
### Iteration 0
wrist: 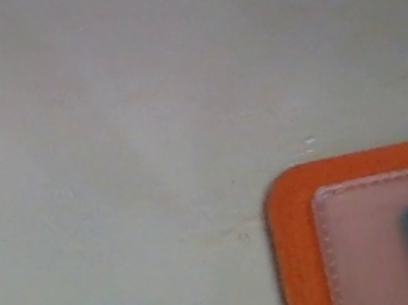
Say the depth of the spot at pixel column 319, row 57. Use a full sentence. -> Along the camera's viewing axis, the spot at pixel column 319, row 57 is 112 millimetres out.

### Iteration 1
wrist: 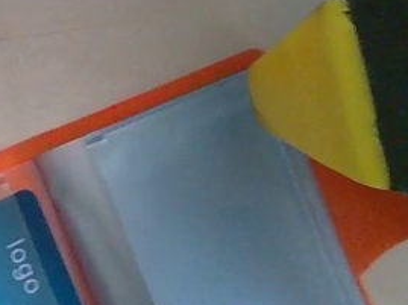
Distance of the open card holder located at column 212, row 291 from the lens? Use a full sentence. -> From the viewpoint of this photo, the open card holder located at column 212, row 291 is 143 millimetres away.
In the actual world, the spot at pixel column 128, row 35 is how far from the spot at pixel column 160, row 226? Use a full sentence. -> Measured point to point, the spot at pixel column 128, row 35 and the spot at pixel column 160, row 226 are 51 millimetres apart.
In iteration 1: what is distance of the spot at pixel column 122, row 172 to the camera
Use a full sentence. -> The photo places the spot at pixel column 122, row 172 at a depth of 136 millimetres.
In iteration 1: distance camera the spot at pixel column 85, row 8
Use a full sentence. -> Looking through the camera, the spot at pixel column 85, row 8 is about 150 millimetres away.
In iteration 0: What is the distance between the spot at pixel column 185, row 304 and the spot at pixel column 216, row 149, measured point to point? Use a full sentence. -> The direct distance between the spot at pixel column 185, row 304 and the spot at pixel column 216, row 149 works out to 27 millimetres.
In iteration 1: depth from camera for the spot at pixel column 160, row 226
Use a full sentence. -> Measured from the camera, the spot at pixel column 160, row 226 is 139 millimetres away.
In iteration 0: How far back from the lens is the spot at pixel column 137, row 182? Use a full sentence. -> The range from the camera to the spot at pixel column 137, row 182 is 101 millimetres.
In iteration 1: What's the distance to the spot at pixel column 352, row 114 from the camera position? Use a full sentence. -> The camera sees the spot at pixel column 352, row 114 at a depth of 110 millimetres.
